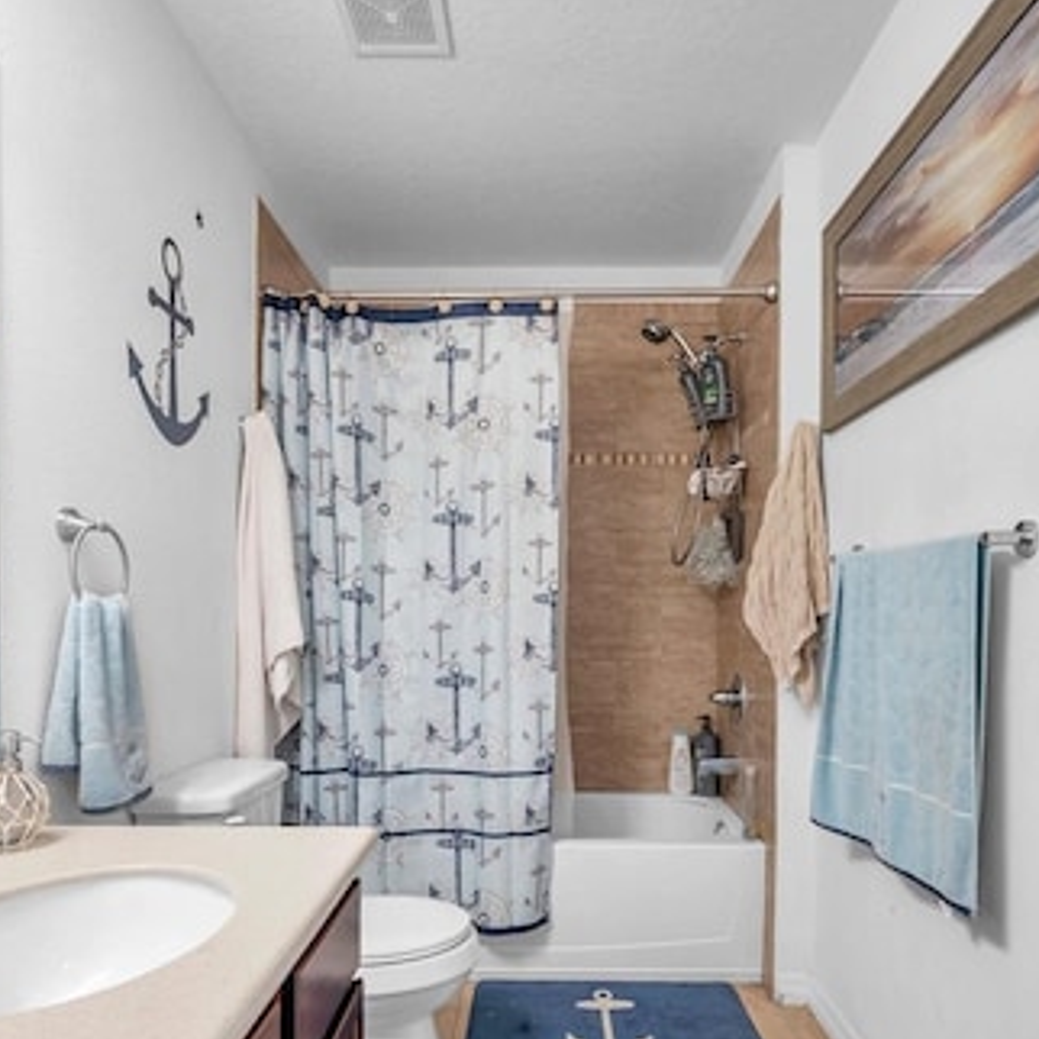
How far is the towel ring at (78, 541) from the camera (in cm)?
147.4
